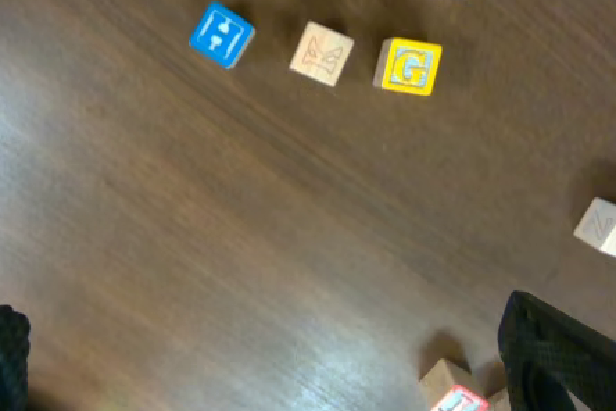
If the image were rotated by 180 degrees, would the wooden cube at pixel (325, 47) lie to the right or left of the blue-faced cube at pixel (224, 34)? Left
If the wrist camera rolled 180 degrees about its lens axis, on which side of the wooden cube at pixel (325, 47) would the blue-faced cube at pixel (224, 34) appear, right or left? Right
